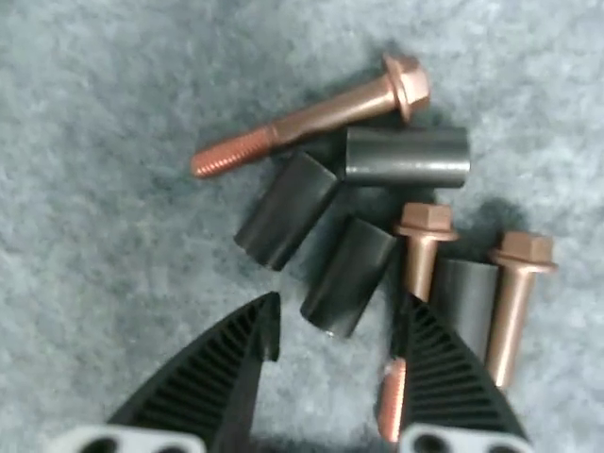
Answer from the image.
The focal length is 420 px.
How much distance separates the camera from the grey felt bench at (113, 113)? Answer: approximately 13.7 cm
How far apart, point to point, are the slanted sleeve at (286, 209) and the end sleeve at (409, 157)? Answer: approximately 3.7 cm
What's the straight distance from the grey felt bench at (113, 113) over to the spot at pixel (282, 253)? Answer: approximately 7.2 cm
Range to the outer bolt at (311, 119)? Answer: approximately 12.3 cm
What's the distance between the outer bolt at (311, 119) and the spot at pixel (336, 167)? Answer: approximately 1.5 cm
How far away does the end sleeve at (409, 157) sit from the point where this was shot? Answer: approximately 11.6 cm
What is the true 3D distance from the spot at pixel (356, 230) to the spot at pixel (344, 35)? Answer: approximately 6.0 cm
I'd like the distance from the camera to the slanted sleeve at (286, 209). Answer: approximately 12.1 cm
